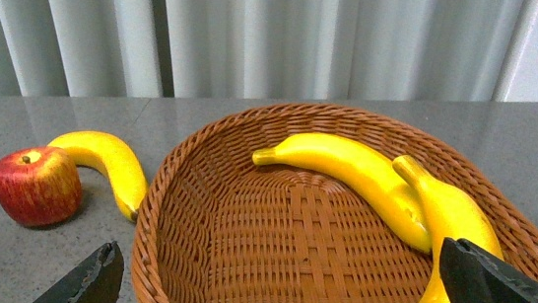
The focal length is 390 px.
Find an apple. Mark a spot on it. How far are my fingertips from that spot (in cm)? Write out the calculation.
Where the fingertips would meet: at (267, 250), depth ~ 10.0 cm
Apple: at (35, 181), depth ~ 32.2 cm
Ahead = object depth - fingertip depth = 32.2 - 10.0 = 22.2 cm
Right of the fingertips ~ -17.4 cm
Down from the fingertips ~ -0.7 cm
Total distance = sqrt(ahead**2 + right**2 + down**2) = sqrt(22.2**2 + (-17.4)**2 + (-0.7)**2) = 28.2 cm
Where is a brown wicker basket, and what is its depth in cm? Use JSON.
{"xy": [272, 279], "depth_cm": 28.3}
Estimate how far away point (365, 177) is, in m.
0.348
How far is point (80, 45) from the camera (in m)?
0.610
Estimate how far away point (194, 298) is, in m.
0.256
